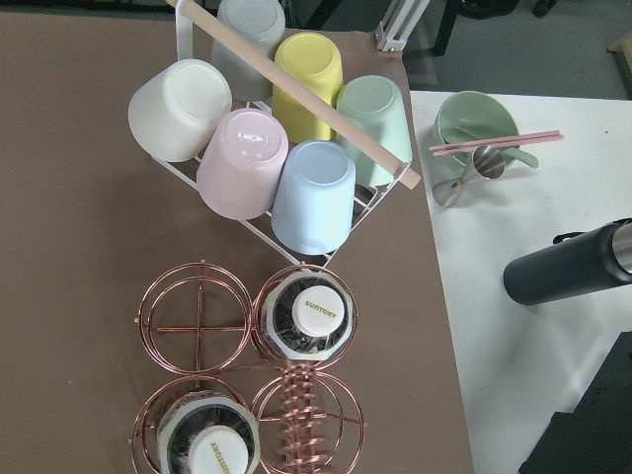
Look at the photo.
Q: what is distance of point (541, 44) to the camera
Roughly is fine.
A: About 185 centimeters.
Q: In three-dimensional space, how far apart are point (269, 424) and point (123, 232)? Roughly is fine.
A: About 24 centimeters.
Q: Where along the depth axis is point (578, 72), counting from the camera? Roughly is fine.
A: About 184 centimeters.
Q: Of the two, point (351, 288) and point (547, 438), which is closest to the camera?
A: Point (351, 288).
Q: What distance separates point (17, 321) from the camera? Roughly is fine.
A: About 43 centimeters.
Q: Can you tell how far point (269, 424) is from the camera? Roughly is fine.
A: About 45 centimeters.
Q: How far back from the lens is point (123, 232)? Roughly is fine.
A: About 47 centimeters.
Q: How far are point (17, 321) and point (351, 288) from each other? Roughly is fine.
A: About 33 centimeters.
